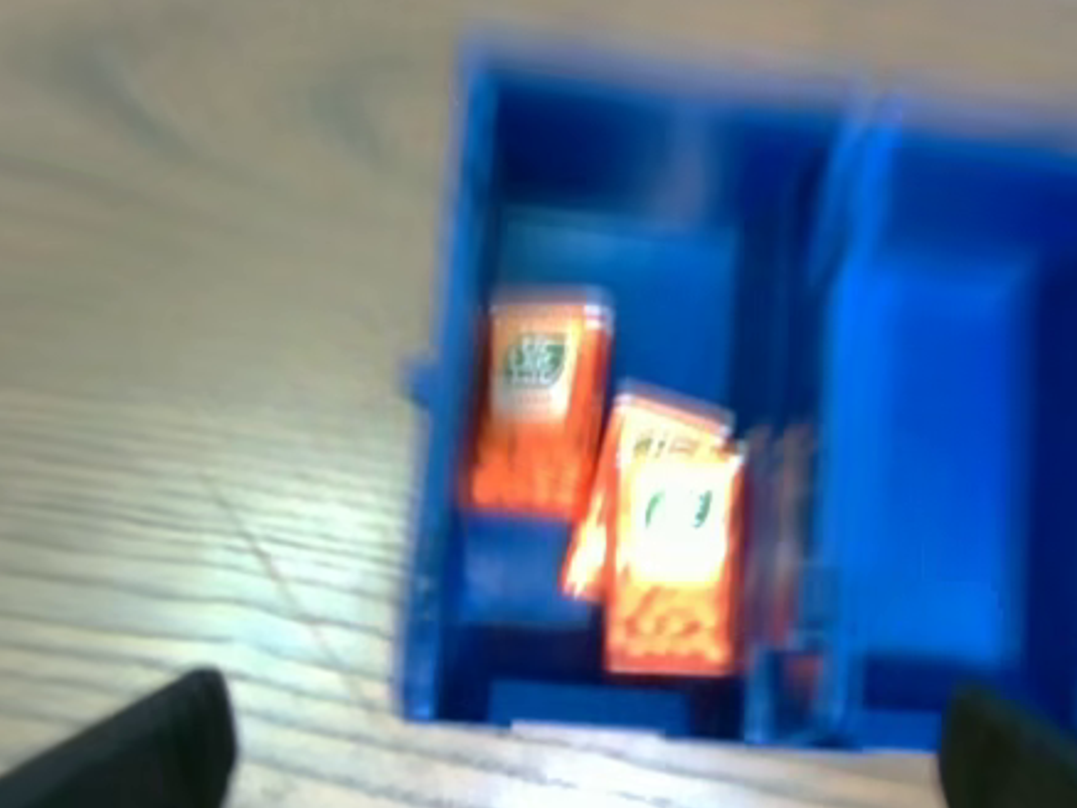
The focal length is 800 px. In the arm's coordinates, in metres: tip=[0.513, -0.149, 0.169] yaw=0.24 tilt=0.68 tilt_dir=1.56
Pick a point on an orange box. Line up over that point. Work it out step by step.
Orange box: pixel (671, 626)
Going straight down, the gripper lands at: (502, 642)
Gap right in the image ≈ 0.047 m
Gap up in the image ≈ 0.007 m
Image right, in the arm's axes = (cos(yaw), sin(yaw)) = (cos(0.24), sin(0.24)) = (0.971, 0.238)
Image up, in the arm's axes = (-sin(yaw), cos(yaw)) = (-0.238, 0.971)
Move = gap right × image right + gap up × image up = 0.047 × (0.971, 0.238) + 0.007 × (-0.238, 0.971) = (0.044, 0.018) m
Target = tip + move = (0.513, -0.149) + (0.044, 0.018) = (0.557, -0.131) m
Length of the move = √(0.044² + 0.018²) = 0.048 m
Lined up to begin with (within 0.02 m)? 0.048 ≥ 0.02, so no
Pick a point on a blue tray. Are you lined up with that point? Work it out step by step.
Blue tray: pixel (1056, 326)
Going straight down, the gripper lands at: (502, 642)
Gap right in the image ≈ 0.175 m
Gap up in the image ≈ 0.105 m
Image right, in the arm's axes = (cos(yaw), sin(yaw)) = (cos(0.24), sin(0.24)) = (0.971, 0.238)
Image up, in the arm's axes = (-sin(yaw), cos(yaw)) = (-0.238, 0.971)
Move = gap right × image right + gap up × image up = 0.175 × (0.971, 0.238) + 0.105 × (-0.238, 0.971) = (0.145, 0.144) m
Target = tip + move = (0.513, -0.149) + (0.145, 0.144) = (0.658, -0.005) m
Length of the move = √(0.145² + 0.144²) = 0.204 m
Lined up (within 0.02 m)? 0.204 ≥ 0.02, so no
